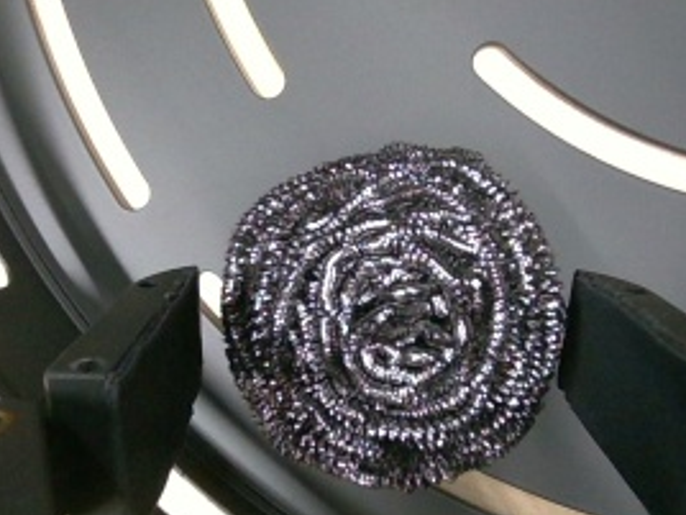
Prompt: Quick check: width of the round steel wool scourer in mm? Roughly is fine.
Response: approx. 49 mm

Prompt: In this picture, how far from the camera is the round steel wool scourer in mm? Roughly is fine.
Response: approx. 78 mm

